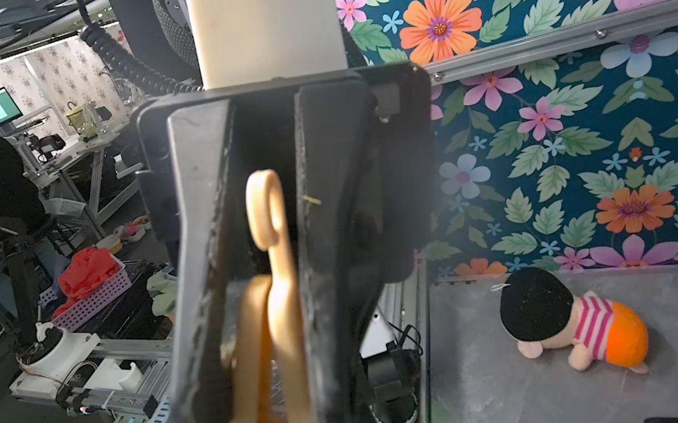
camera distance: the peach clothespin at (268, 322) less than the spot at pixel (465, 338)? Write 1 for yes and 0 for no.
1

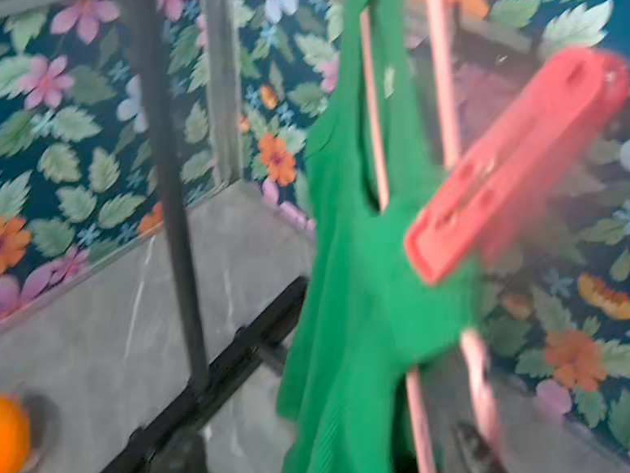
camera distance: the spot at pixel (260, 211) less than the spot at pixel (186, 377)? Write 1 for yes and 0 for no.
0

